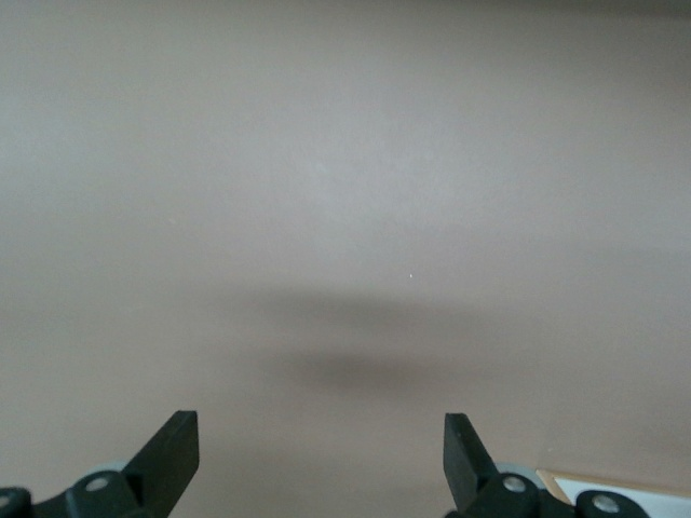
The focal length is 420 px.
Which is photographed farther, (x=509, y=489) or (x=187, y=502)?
(x=187, y=502)

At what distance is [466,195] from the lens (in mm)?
443

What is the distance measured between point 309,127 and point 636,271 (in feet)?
1.254

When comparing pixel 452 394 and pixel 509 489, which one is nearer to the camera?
pixel 509 489

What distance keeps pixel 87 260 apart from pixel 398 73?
39.0 centimetres

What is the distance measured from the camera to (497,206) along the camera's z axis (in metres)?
0.443

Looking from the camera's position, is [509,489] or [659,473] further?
[659,473]

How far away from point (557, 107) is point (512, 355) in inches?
10.58

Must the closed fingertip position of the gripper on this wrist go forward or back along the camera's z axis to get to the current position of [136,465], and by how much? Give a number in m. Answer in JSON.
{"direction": "back", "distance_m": 0.048}

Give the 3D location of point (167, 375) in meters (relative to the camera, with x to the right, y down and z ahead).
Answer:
(-0.202, 0.124, 0.465)

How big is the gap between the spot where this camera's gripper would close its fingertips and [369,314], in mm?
295

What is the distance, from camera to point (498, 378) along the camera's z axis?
1.519 feet

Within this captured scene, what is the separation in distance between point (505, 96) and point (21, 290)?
0.565 m

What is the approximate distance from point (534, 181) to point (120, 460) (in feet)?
1.823

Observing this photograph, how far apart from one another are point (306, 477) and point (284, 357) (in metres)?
0.142

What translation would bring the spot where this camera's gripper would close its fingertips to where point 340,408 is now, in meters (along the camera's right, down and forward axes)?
(0.001, 0.100, 0.304)

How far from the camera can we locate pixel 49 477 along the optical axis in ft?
1.557

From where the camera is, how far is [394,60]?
0.433m

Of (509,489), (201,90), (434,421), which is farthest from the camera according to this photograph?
(434,421)

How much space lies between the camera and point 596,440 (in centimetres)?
46.9

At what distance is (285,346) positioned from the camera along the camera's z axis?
0.462 metres

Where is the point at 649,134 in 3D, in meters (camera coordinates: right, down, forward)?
(0.313, -0.135, 0.432)

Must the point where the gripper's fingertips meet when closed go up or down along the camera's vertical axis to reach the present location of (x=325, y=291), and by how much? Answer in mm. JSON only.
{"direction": "up", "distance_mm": 32}

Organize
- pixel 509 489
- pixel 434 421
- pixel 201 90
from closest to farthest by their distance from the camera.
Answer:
pixel 509 489
pixel 201 90
pixel 434 421

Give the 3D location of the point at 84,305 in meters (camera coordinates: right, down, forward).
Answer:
(-0.292, 0.047, 0.459)

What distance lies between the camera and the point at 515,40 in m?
0.427

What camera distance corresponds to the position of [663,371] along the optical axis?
0.457m
